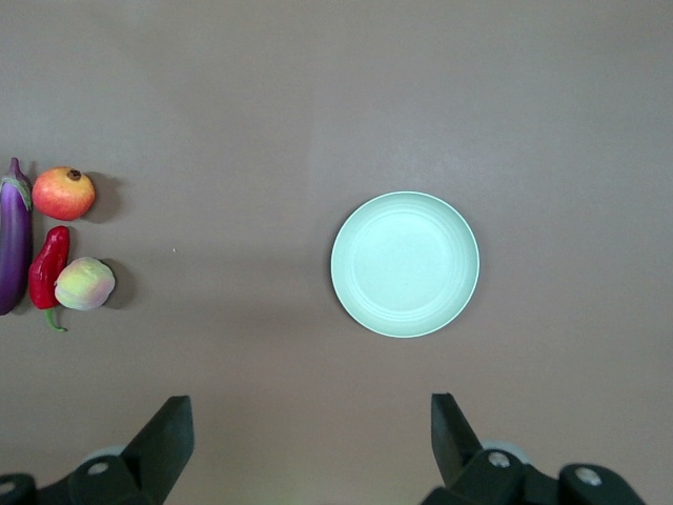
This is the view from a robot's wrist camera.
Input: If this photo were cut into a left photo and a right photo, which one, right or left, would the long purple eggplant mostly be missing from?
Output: Right
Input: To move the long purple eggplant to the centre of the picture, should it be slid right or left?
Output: Right
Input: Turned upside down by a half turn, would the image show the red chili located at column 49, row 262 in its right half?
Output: Yes
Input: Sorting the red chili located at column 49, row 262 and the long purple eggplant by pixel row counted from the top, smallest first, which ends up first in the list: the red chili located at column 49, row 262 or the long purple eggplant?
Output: The long purple eggplant
